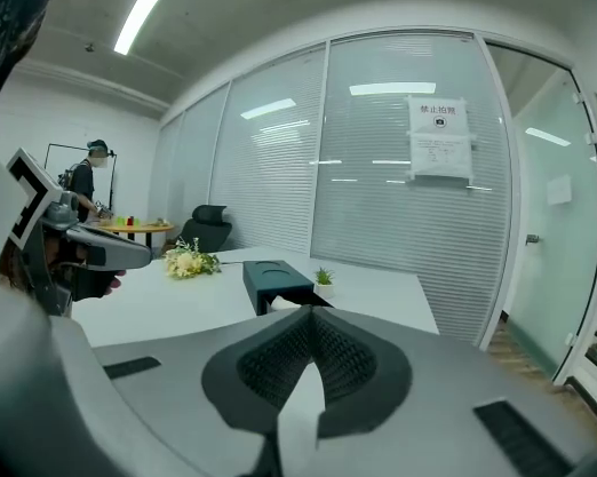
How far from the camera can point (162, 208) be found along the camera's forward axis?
7.374 ft

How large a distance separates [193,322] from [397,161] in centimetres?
105.7

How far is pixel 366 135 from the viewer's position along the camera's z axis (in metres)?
0.843

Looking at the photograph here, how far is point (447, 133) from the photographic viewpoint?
2.026ft

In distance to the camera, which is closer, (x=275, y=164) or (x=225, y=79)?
(x=275, y=164)

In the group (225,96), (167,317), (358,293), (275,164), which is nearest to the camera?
(167,317)

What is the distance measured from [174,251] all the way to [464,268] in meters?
1.302

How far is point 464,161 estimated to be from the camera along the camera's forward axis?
0.598 meters

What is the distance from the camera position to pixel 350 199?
927 millimetres

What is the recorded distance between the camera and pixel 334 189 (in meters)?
0.967

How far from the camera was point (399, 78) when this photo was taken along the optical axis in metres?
0.690

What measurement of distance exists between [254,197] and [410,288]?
1149 mm

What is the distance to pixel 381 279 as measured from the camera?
0.713 m

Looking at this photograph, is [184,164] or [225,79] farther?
[184,164]

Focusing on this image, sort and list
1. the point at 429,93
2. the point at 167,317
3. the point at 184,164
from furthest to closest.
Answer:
the point at 184,164 > the point at 429,93 > the point at 167,317

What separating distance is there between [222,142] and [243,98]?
1.546ft

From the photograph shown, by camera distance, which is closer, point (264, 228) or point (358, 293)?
point (358, 293)

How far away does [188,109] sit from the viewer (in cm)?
190.8

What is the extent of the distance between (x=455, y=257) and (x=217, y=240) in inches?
59.01

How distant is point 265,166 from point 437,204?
3.708 ft

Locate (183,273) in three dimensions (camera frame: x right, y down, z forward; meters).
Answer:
(-0.393, 0.127, 0.538)

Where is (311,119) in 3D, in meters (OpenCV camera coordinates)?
(0.079, -0.795, 0.996)

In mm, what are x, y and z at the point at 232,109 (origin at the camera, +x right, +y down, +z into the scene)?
(-677, -1261, 1393)
